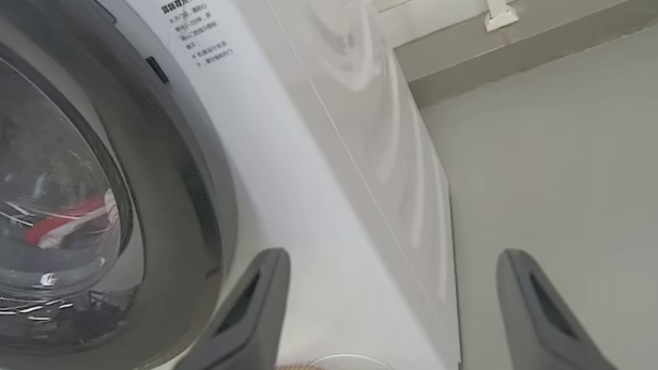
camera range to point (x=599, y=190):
749 mm
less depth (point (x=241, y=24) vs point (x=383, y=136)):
point (x=241, y=24)
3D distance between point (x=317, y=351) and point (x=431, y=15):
989 mm
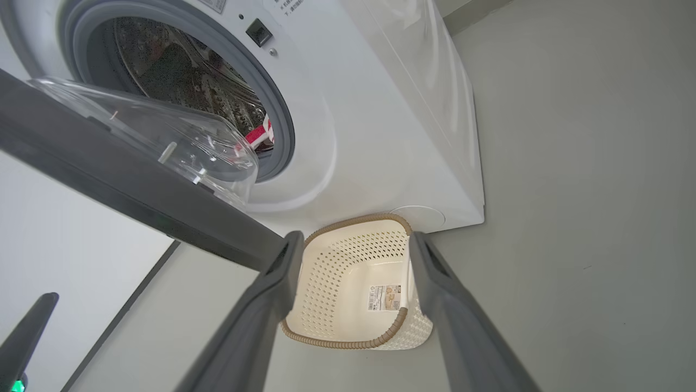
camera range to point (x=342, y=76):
284 mm
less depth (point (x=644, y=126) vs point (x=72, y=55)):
point (x=72, y=55)
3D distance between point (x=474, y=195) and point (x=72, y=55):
621 mm
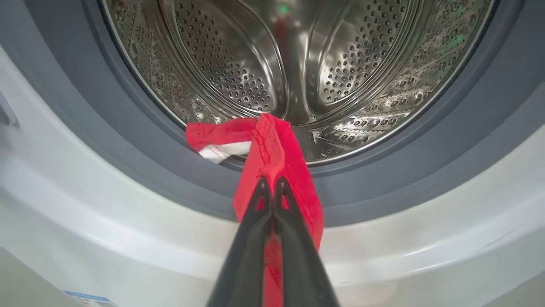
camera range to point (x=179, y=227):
210 mm
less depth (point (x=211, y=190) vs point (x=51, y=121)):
point (x=51, y=121)
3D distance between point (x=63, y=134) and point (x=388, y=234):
289 mm
